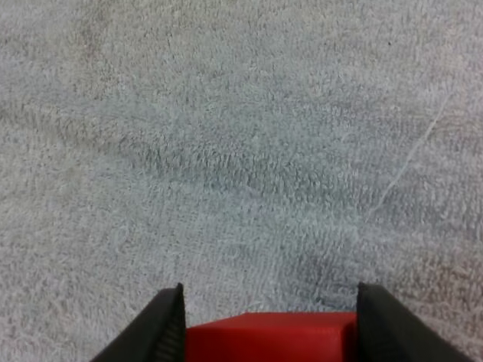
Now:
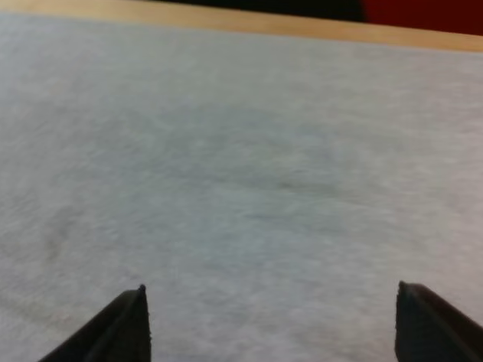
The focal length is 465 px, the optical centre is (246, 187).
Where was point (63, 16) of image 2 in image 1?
out of view
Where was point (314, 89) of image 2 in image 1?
out of view
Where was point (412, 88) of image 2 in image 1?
out of view
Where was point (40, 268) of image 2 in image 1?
[75, 75]
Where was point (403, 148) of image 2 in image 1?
out of view
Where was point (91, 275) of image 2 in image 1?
[146, 81]
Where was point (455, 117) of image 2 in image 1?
out of view
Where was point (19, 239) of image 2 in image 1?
[43, 38]
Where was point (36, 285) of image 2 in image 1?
[71, 101]
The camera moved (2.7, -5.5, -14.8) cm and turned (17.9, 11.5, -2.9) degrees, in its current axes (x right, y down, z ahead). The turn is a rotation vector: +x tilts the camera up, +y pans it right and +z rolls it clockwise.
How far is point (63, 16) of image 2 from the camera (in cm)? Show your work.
In image 1: out of view, so can't triangulate
Depth ≈ 57.5 cm
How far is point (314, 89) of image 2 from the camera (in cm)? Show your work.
In image 1: out of view, so can't triangulate
Depth ≈ 46.5 cm
